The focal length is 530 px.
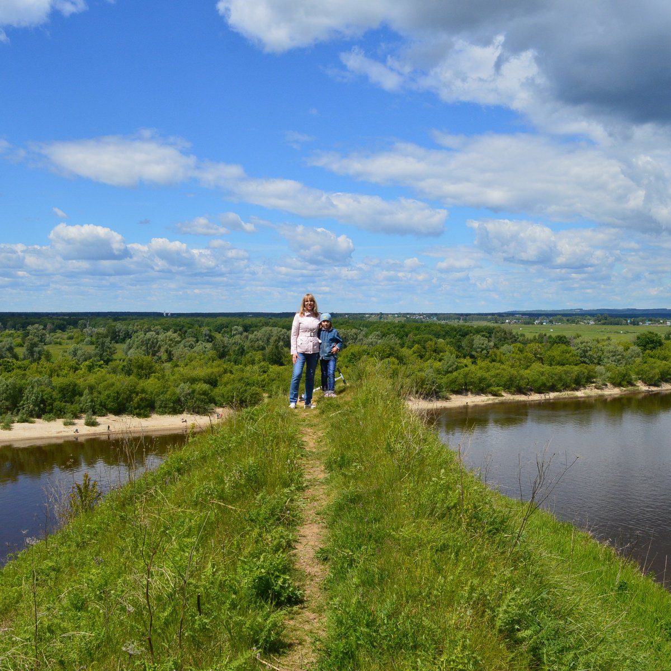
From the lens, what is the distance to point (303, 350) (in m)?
9.46

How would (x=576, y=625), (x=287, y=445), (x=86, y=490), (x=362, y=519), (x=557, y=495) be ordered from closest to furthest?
(x=576, y=625) → (x=362, y=519) → (x=287, y=445) → (x=86, y=490) → (x=557, y=495)

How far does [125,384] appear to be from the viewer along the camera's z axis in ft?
208

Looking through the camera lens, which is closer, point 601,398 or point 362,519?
point 362,519

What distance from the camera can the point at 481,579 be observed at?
3.64m

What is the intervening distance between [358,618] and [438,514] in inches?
60.6

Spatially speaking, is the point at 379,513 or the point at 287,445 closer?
the point at 379,513

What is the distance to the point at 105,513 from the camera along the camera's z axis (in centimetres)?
687

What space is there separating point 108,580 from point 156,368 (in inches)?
2973

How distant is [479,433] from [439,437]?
3788cm

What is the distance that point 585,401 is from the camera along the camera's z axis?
228 feet

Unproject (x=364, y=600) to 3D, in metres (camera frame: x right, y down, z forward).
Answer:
(0.19, 1.71, 3.41)

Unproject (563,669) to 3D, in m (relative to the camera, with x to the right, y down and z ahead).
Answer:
(1.37, 2.01, 3.19)

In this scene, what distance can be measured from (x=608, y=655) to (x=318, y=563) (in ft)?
6.75

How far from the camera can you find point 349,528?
4391mm

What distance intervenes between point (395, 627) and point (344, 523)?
4.61 ft

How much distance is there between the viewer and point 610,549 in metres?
10.6

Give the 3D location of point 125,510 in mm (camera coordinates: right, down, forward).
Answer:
(-2652, 2214, 6672)

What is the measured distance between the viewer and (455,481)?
5.23m

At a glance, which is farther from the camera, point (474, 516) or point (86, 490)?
point (86, 490)

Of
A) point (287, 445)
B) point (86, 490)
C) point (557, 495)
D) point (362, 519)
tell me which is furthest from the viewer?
point (557, 495)

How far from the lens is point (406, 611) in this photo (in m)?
3.25

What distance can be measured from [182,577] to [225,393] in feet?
179
